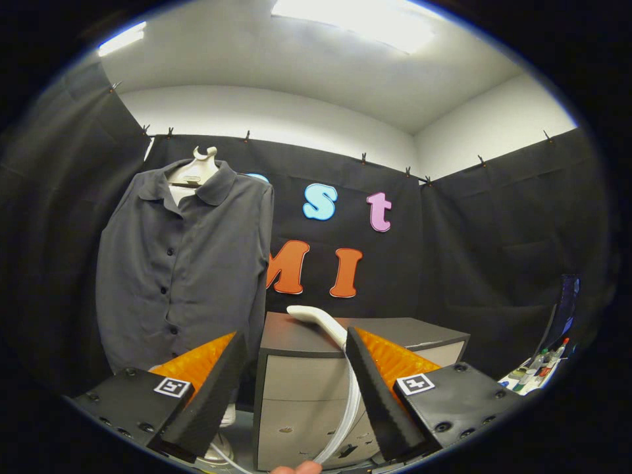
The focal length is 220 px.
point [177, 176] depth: 0.49 m
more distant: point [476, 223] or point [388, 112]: point [388, 112]
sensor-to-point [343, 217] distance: 1.35 m
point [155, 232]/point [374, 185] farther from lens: point [374, 185]
